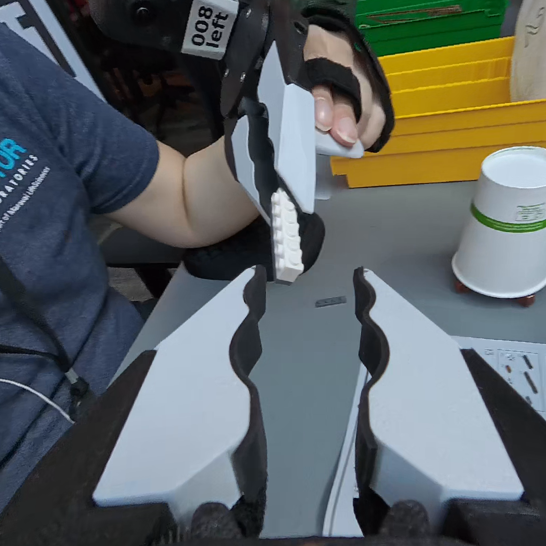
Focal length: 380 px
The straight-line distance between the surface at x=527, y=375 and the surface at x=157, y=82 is 374.6 cm.
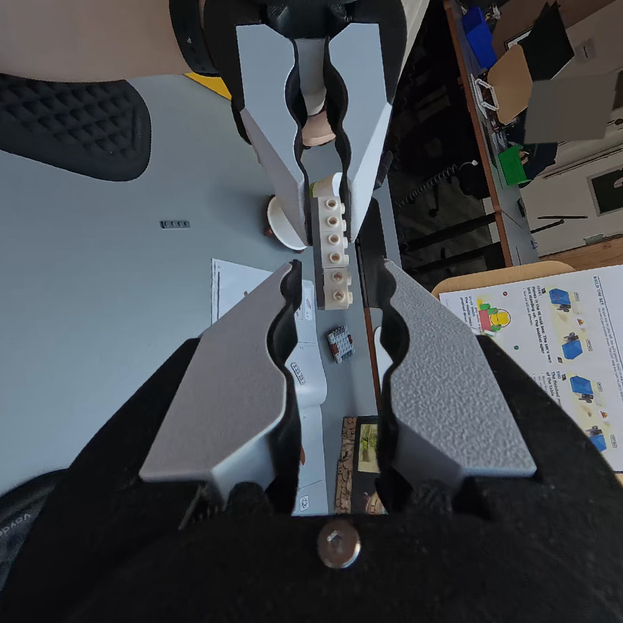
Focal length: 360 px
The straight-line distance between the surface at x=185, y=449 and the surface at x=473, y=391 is 6.0 cm.
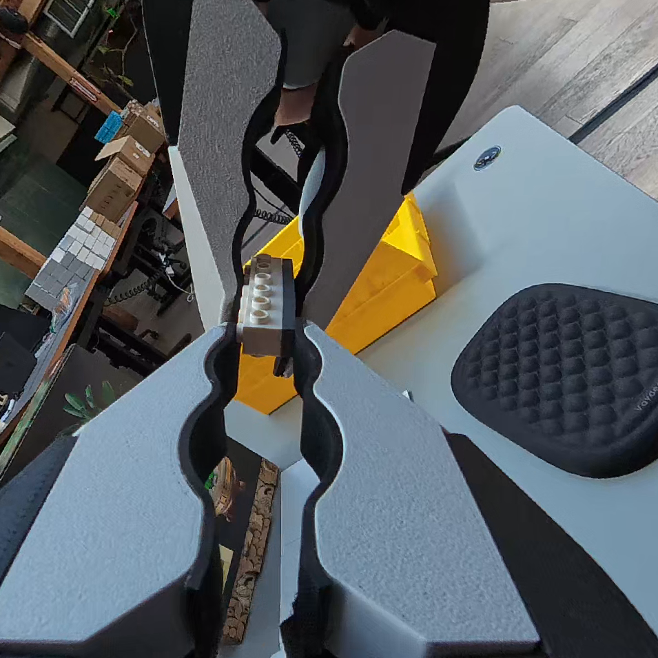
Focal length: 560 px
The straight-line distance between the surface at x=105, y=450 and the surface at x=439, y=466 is 5.5 cm.
